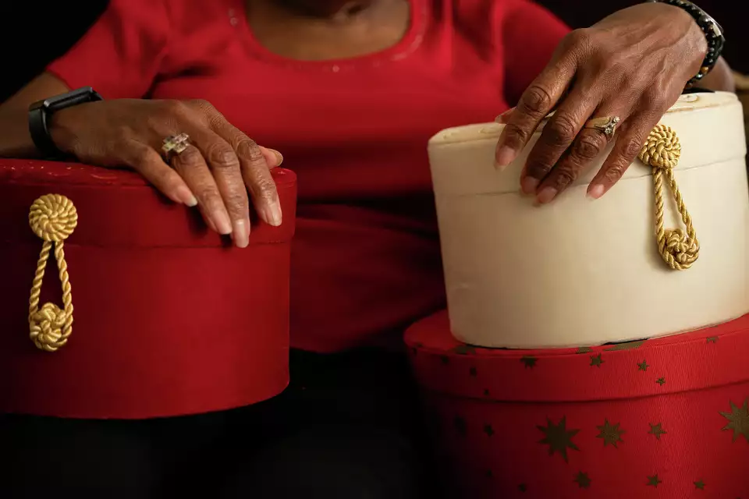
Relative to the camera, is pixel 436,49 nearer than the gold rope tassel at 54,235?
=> No.
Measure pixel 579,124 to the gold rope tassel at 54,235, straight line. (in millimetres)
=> 392 millimetres.
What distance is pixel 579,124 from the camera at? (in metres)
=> 0.921 metres.
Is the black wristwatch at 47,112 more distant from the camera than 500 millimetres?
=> Yes.
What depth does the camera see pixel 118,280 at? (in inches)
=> 34.6 inches.
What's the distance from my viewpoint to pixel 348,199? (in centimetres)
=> 115.8 centimetres.
